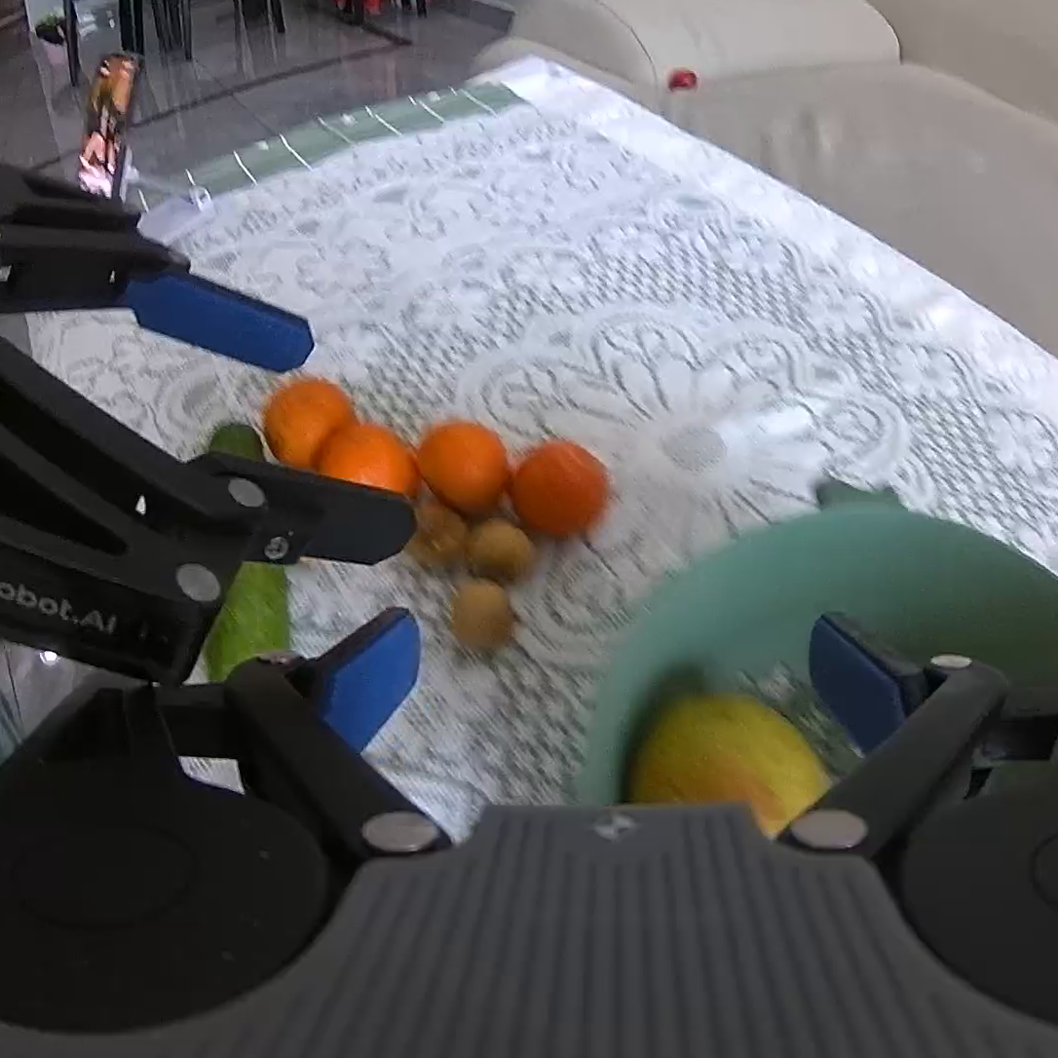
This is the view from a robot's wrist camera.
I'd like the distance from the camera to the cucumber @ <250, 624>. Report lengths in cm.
Approximately 24.4 cm.
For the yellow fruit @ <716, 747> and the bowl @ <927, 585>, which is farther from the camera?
The bowl lies farther out.
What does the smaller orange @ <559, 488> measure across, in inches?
Close to 1.6 in.
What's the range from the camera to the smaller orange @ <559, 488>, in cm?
Depth: 30.5 cm.
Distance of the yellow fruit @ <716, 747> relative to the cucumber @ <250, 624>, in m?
Roughly 0.173 m in a straight line.
